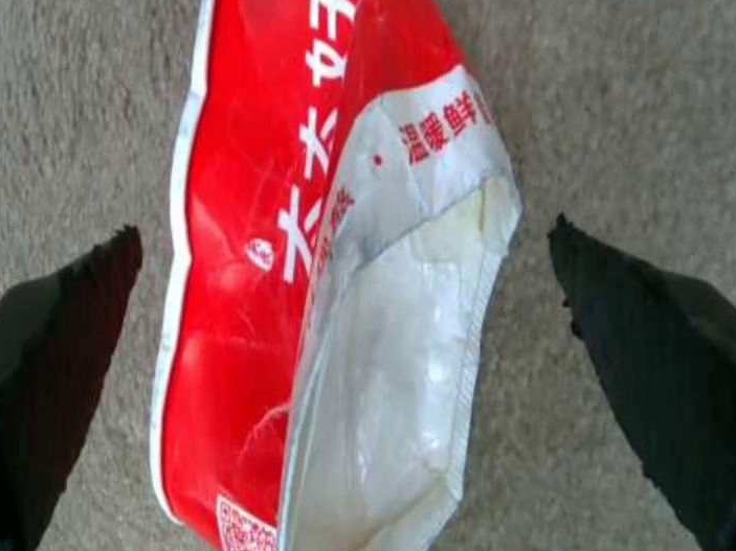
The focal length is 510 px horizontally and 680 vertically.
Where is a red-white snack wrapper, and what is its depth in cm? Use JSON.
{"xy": [346, 208], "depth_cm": 10.0}
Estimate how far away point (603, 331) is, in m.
0.104
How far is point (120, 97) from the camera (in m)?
0.193
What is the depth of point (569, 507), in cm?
15.2
